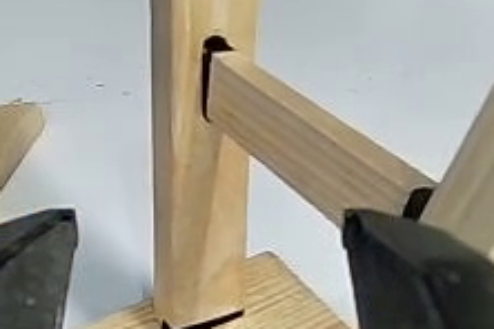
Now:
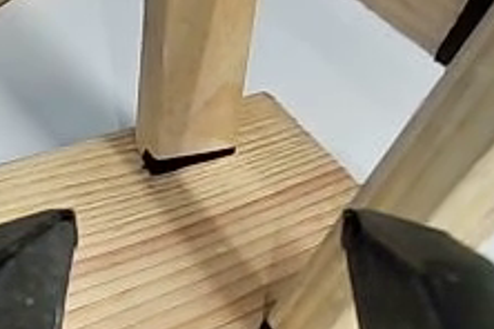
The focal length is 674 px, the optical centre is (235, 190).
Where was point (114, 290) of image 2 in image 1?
out of view
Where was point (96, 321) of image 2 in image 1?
out of view
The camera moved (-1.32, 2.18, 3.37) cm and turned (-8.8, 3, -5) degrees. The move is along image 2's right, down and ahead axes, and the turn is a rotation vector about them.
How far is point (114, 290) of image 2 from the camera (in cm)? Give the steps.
In image 1: out of view, so can't triangulate
Depth by eye ≈ 19.3 cm
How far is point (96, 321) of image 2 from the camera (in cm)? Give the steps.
In image 1: out of view, so can't triangulate
Depth by eye ≈ 18.5 cm
